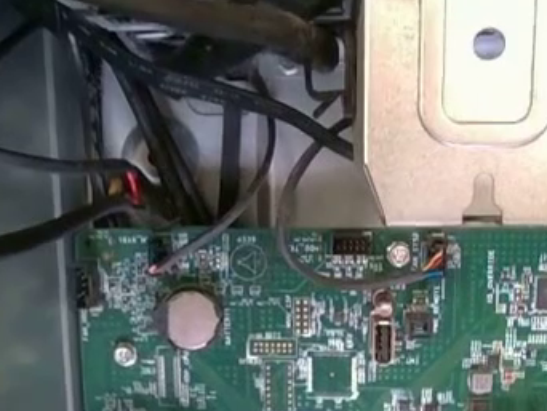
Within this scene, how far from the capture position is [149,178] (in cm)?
22.3

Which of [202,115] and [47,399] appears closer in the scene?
[47,399]

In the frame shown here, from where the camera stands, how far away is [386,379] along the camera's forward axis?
0.211 metres

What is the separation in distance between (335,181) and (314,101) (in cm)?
2.8

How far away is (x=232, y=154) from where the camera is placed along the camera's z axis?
0.749 ft

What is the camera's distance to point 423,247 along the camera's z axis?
20.6cm

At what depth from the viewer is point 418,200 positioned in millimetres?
126

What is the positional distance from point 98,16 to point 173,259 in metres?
0.079

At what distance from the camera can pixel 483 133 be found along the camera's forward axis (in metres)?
0.124

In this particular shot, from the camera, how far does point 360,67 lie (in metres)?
0.128

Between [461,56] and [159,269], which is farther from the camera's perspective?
[159,269]

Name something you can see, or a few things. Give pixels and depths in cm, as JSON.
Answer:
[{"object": "silvery metal bracket", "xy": [490, 119], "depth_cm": 12.4}, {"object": "green board", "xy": [543, 360], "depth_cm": 20.6}, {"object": "round coin battery", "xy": [191, 317], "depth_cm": 21.0}]

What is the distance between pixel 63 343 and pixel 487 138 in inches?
6.10

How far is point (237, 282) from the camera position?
213mm

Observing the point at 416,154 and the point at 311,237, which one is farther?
the point at 311,237

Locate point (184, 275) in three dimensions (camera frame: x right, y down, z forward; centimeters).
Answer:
(-3.0, 2.4, 21.4)

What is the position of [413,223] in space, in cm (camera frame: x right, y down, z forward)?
(2.8, 0.4, 12.6)

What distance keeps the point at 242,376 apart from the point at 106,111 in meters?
0.106
